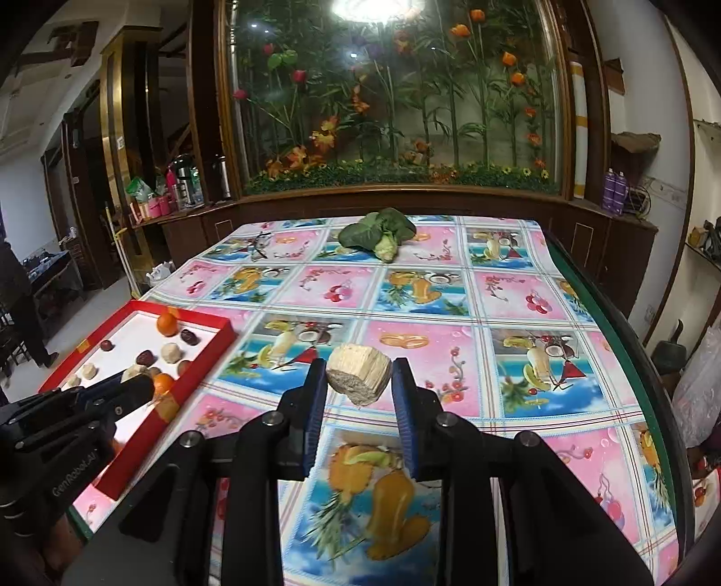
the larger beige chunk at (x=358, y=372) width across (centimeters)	2.7
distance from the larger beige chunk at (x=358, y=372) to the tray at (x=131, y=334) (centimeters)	40.6
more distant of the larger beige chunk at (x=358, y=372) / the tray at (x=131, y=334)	tray
